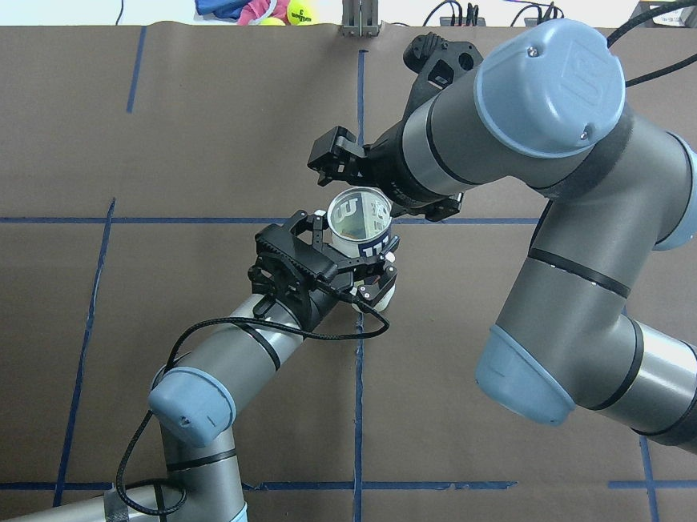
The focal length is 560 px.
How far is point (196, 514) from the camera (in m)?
0.578
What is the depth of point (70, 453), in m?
0.765
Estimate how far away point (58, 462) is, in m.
0.761
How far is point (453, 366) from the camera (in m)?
0.819
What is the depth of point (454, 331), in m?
0.834
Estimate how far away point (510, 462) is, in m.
0.767
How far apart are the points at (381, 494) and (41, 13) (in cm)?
119.7
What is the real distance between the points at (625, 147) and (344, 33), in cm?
80.0
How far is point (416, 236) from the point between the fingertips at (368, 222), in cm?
20.7
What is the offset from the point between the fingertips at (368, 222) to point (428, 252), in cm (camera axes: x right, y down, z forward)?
9.3, 2.5, 18.4
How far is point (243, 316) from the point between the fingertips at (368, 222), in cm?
21.5
